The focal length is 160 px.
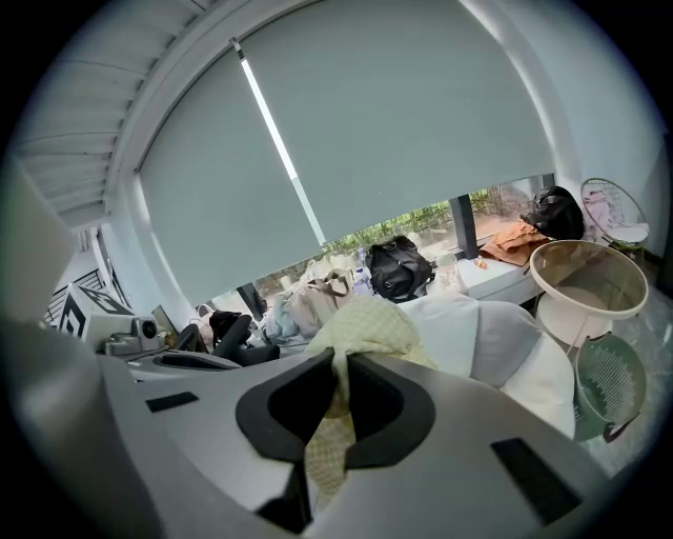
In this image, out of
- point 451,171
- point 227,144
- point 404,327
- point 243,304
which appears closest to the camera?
point 404,327

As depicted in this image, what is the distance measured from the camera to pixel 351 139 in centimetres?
65.4

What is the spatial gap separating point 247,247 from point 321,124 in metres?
0.857

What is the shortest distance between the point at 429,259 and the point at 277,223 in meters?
0.985

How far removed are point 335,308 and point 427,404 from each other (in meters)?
0.806

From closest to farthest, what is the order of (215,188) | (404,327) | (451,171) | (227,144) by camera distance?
(404,327) < (451,171) < (227,144) < (215,188)

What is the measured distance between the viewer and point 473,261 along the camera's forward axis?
789 millimetres

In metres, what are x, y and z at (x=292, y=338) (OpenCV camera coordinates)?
(-0.270, 0.391, 0.861)

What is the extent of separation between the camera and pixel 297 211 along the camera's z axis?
83.5 centimetres

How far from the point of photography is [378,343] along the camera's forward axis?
103mm

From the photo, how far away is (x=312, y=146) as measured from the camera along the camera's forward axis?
0.692m

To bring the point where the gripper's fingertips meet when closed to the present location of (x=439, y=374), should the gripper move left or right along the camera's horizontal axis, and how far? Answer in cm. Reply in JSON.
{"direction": "right", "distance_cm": 5.8}

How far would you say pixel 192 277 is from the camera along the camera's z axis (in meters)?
1.174

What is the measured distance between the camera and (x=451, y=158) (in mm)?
603

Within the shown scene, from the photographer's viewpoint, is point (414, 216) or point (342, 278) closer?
point (342, 278)

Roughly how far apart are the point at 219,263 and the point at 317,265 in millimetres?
791

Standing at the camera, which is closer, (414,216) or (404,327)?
(404,327)

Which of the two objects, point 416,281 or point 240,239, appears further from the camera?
point 240,239

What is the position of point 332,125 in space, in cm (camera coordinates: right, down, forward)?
(-3.3, -73.6, 63.6)

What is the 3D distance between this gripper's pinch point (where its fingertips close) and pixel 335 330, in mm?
12

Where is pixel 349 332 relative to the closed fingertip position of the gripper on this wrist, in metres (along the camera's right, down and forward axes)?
(0.014, -0.010, 0.002)

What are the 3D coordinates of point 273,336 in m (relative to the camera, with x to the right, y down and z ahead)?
(-0.392, 0.391, 0.872)

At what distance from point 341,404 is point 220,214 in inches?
49.24

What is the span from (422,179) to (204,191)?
1.390m

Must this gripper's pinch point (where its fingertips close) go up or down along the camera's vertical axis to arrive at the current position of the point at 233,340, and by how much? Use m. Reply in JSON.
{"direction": "down", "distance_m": 0.189}

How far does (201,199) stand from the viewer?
88.1 centimetres

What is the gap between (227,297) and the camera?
1.363 meters
